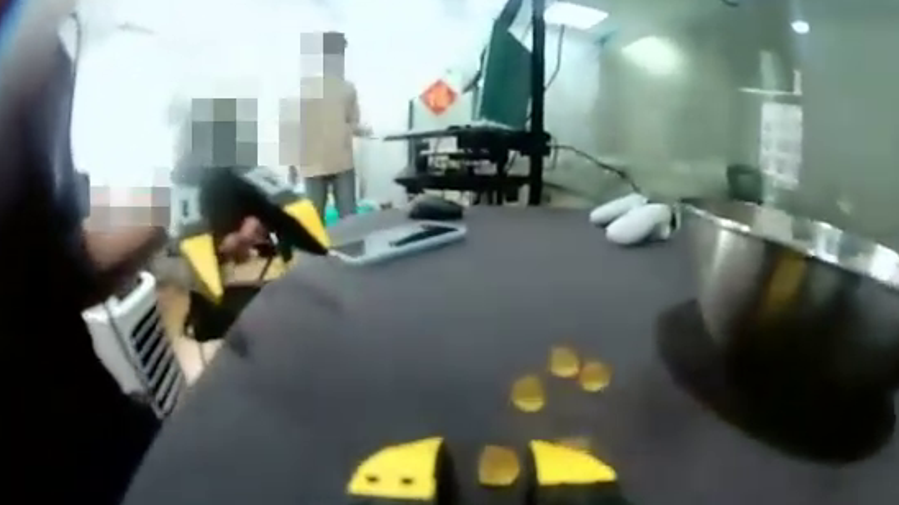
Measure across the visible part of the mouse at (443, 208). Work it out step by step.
True size ≈ 8.5 cm
Opposite edges: (412, 206), (463, 210)
Size in the image = √((463 - 412)² + (210 - 206)²) = 51 px
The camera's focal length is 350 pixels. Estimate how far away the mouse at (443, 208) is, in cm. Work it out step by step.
Depth = focal length · true size / size in the image = 350 · 8.5 / 51 = 58.3 cm
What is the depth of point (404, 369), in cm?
17.2
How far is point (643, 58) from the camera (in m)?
0.711
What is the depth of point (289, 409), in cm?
13.5
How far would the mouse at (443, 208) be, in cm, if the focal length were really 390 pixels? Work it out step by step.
Depth = focal length · true size / size in the image = 390 · 8.5 / 51 = 65.0 cm
